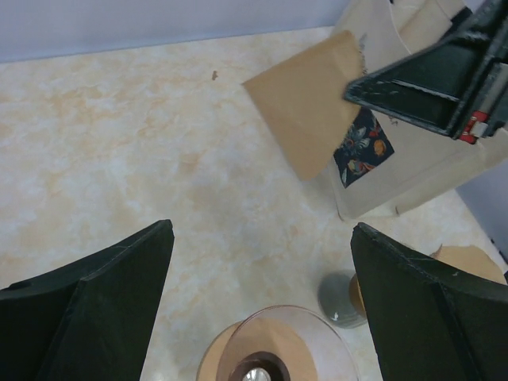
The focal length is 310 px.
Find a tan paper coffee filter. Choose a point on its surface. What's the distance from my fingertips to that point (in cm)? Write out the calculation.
Where the fingertips would meet: pixel (259, 231), depth ≈ 14.9 cm
Tan paper coffee filter: pixel (297, 95), depth ≈ 26.8 cm
Ahead = object depth - fingertip depth = 26.8 - 14.9 = 11.9 cm
Right of the fingertips ≈ 3.3 cm
Down from the fingertips ≈ -10.2 cm
Total distance = sqrt(ahead^2 + right^2 + down^2) = sqrt(11.9^2 + 3.3^2 + (-10.2)^2) = 16.0 cm
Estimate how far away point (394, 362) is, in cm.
10.1
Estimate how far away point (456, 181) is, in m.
0.48
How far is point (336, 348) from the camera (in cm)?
27.4
